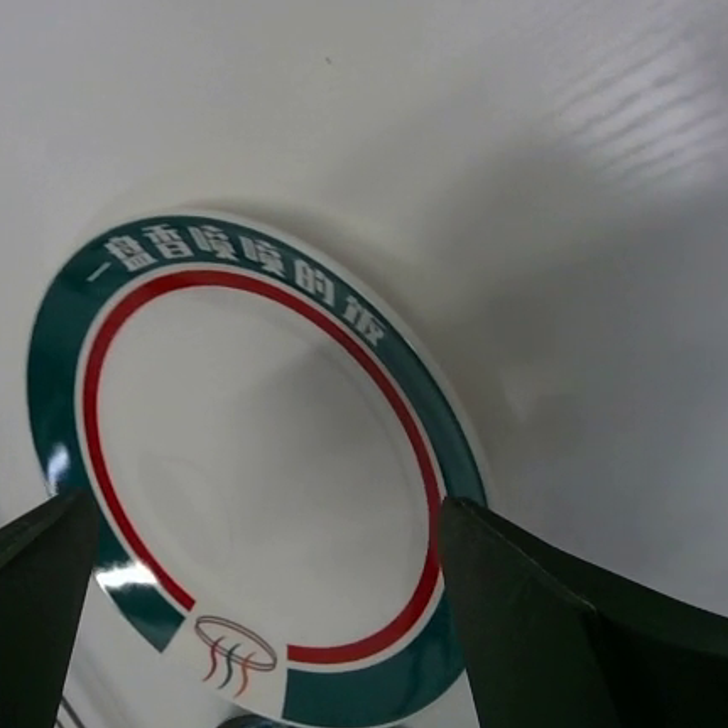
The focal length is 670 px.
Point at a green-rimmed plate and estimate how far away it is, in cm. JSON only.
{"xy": [254, 490], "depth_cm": 25.5}
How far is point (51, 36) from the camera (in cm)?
22.8
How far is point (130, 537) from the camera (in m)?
0.302
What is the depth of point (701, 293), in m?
0.152
